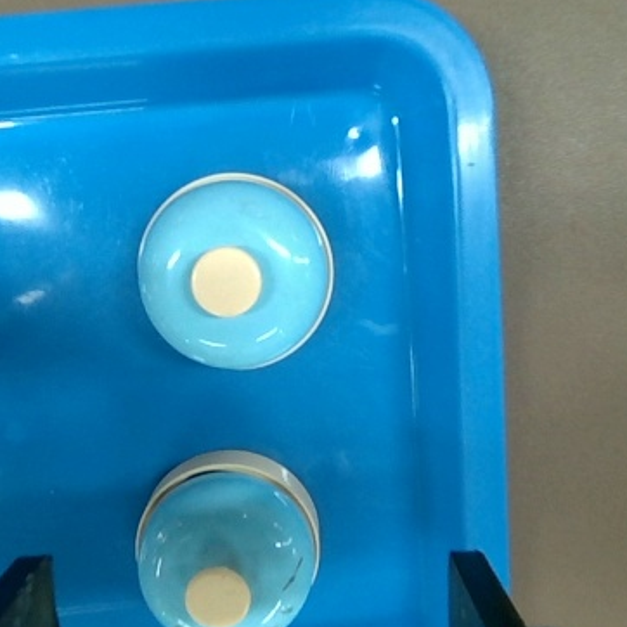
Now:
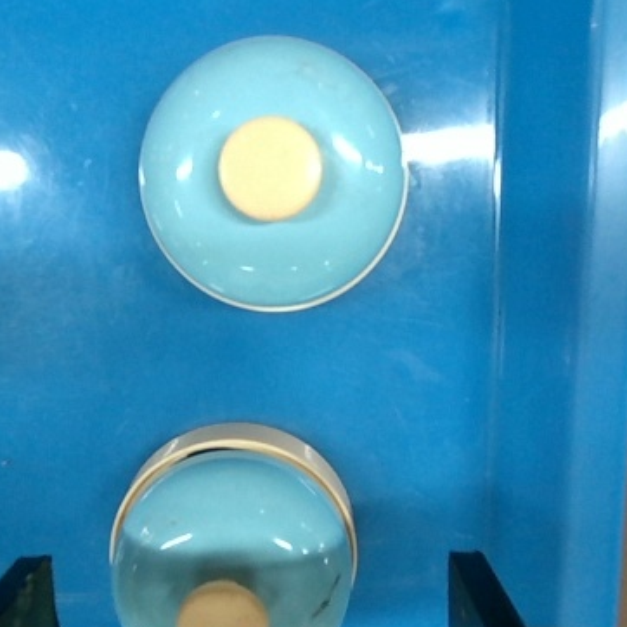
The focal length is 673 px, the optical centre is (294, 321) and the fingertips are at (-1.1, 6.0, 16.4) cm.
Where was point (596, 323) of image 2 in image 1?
[472, 372]
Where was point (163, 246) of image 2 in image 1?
[159, 329]
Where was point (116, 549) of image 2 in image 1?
[140, 550]
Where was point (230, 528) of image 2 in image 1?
[221, 528]
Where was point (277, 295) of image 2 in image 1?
[245, 360]
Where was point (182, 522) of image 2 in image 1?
[186, 526]
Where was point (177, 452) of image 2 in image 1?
[181, 475]
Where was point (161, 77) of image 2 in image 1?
[150, 200]
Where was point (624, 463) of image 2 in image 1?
[502, 464]
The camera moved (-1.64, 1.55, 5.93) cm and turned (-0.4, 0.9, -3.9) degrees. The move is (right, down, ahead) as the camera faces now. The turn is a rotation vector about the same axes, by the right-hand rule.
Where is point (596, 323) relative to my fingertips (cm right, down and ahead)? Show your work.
Match in image 1: (472, 372)
Lens distortion: small
With the camera's turn undone = (472, 372) rotated by (0.4, -0.9, 3.9) degrees = (457, 379)
Disparity in x = 457 − 596 = -139 px
Pixels from centre = 457 − 294 = 163 px
Depth = (focal length × move right − pixels from centre × move ahead) / disparity = (673 × (-1.64) − 163 × 5.93) / (-139) = (-1103.72 − 966.59) / (-139) = -2070.31 / (-139) = 14.9 cm
Right of the camera = (x − centre x) × depth / focal length = (596 − 294) × 14.9 / 673 = 6.7 cm
Down from the camera = (y − centre y) × depth / focal length = (323 − 321) × 14.9 / 673 = 0.0 cm
From the fingertips = (right, down, depth) − fingertips = (6.7, 0.0, 14.9) − (-1.1, 6.0, 16.4) = (7.8, -6.0, -1.5) cm
Between the fingers? no
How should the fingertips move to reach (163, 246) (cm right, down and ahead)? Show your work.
Match in image 1: (159, 329)
Lens distortion: small
With the camera's turn undone = (159, 329) rotated by (0.4, -0.9, 3.9) degrees = (148, 315)
Disparity in y = 315 − 246 = 69 px
Pixels from centre = 315 − 321 = -6 px
Depth = (focal length × move down − pixels from centre × move ahead) / disparity = (673 × 1.55 − (-6) × 5.93) / 69 = (1043.15 − (-35.58)) / 69 = 1078.73 / 69 = 15.6 cm
Right of the camera = (x − centre x) × depth / focal length = (163 − 294) × 15.6 / 673 = -3.0 cm
Down from the camera = (y − centre y) × depth / focal length = (246 − 321) × 15.6 / 673 = -1.7 cm
From the fingertips = (right, down, depth) − fingertips = (-3.0, -1.7, 15.6) − (-1.1, 6.0, 16.4) = (-1.9, -7.7, -0.8) cm
Between the fingers? no
